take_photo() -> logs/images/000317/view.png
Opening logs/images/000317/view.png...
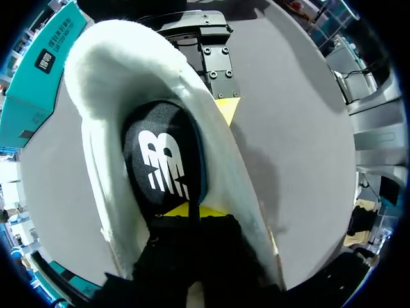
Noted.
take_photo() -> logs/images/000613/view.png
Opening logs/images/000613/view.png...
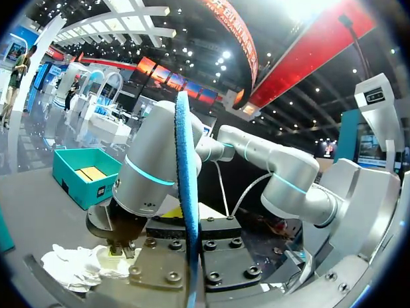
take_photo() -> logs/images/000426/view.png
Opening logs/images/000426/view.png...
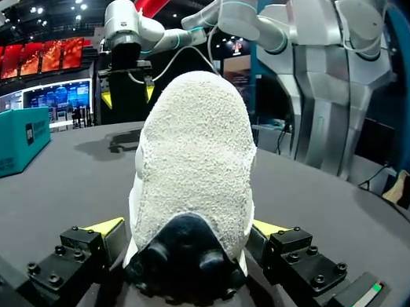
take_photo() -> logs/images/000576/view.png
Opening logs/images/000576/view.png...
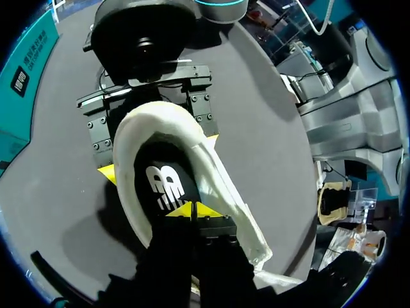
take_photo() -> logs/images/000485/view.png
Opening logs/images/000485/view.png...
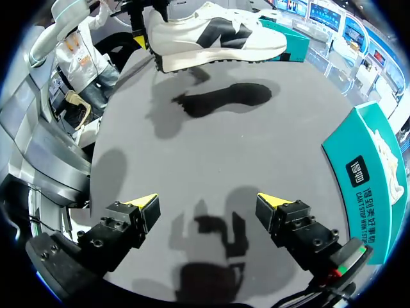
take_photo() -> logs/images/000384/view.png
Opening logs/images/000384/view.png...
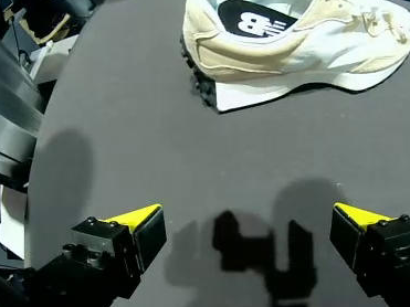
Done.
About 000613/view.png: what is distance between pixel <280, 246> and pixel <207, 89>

~708.3 cm.

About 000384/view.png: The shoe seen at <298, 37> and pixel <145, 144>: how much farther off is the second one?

~10.2 cm.

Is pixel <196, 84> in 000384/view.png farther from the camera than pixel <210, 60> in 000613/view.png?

No.

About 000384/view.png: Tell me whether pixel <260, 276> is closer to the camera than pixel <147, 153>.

Yes.

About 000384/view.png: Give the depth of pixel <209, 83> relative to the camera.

~22.6 cm.

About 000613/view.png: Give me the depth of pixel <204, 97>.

~674.0 cm.

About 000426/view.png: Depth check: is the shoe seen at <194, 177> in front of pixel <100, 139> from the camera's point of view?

Yes.

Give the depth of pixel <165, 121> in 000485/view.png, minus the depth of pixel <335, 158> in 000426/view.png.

-20.1 cm.

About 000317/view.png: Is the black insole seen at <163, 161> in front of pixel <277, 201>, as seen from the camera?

Yes.

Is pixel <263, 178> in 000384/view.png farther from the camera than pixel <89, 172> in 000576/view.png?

Yes.

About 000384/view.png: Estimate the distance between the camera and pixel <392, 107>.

~19.8 cm.

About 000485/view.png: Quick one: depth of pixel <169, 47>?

~17.1 cm.

